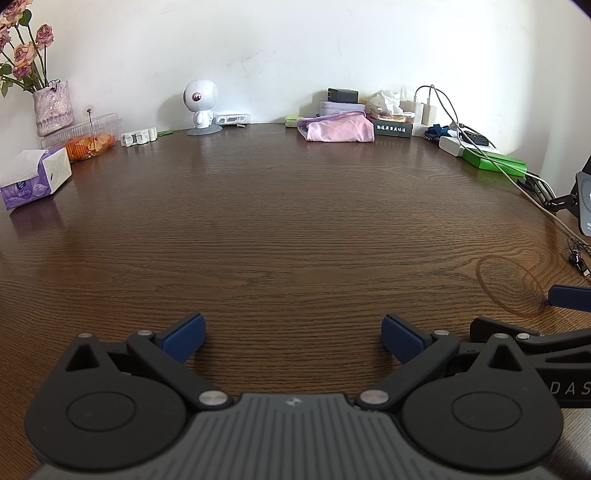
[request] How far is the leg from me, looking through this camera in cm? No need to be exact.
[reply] I don't see the leg anywhere in the frame.
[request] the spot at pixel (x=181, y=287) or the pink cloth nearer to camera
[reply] The spot at pixel (x=181, y=287).
